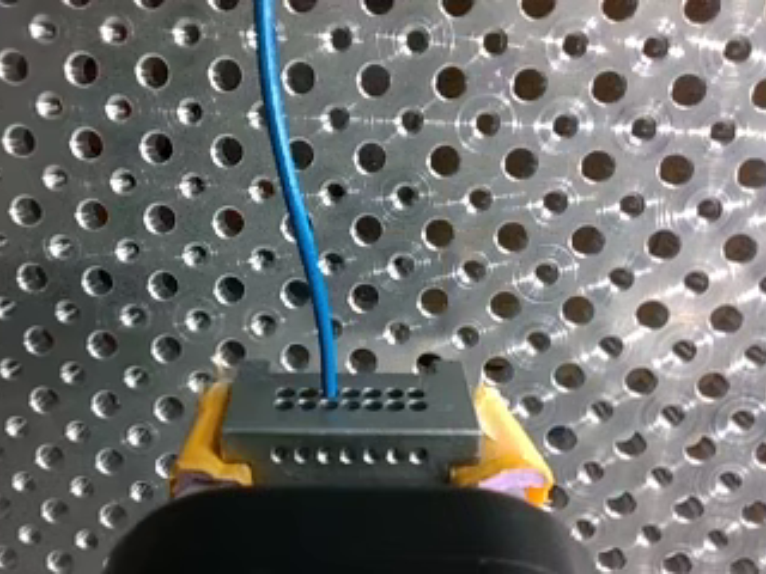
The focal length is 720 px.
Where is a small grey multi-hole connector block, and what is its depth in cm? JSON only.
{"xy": [388, 436], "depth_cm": 11.4}
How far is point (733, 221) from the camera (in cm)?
19.4
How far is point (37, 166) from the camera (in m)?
0.208
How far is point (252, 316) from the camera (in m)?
0.216
